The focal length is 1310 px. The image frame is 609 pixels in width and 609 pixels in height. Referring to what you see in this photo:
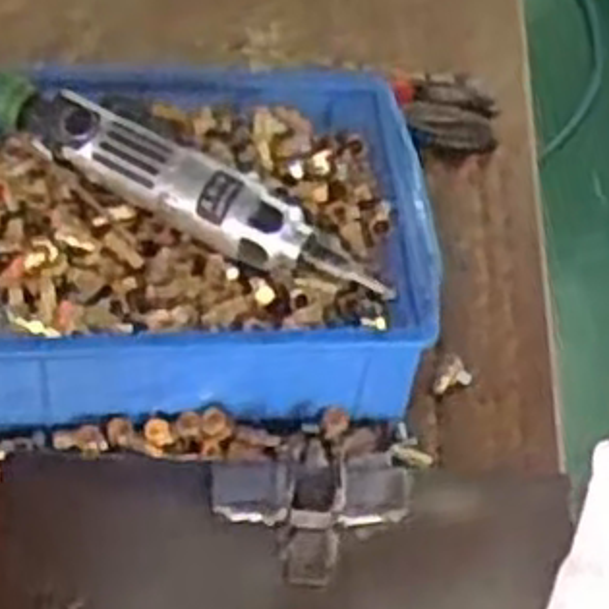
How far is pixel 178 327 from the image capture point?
674 millimetres

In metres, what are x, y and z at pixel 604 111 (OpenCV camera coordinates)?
(0.457, -0.293, 2.015)

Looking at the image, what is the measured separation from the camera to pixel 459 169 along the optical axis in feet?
2.850

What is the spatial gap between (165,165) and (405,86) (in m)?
0.261

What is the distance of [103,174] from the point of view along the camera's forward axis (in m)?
0.708

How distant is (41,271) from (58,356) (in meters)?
0.066

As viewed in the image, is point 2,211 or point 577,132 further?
point 577,132

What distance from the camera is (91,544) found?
0.646 meters

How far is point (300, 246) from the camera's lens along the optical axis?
2.249ft

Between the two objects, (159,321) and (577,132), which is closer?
(159,321)

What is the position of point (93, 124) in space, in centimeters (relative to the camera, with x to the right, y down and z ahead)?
(-10.8, -9.1, 70.1)

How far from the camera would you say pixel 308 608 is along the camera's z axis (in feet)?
2.082

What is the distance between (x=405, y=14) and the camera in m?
0.976

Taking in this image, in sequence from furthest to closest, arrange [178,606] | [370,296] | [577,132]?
[577,132], [370,296], [178,606]

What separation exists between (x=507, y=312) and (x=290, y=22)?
285mm

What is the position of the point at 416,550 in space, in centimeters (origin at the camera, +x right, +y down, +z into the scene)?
(5.8, 12.6, 66.3)

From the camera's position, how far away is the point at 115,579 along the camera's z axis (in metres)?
0.636

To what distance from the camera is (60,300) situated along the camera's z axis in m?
0.683

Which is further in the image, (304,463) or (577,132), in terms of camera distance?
(577,132)

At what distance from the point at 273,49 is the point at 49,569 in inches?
17.47

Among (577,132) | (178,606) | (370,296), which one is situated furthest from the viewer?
(577,132)

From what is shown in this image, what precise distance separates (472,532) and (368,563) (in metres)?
0.061

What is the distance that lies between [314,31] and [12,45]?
0.205m
